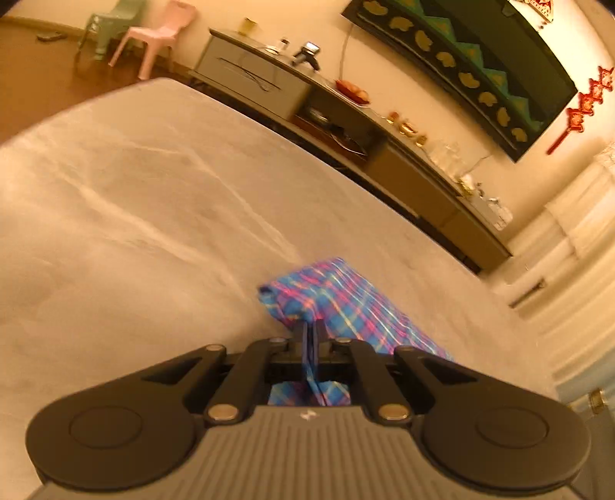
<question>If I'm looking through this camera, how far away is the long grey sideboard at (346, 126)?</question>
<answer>157.5 centimeters.</answer>
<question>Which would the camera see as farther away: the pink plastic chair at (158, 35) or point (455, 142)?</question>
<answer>Point (455, 142).</answer>
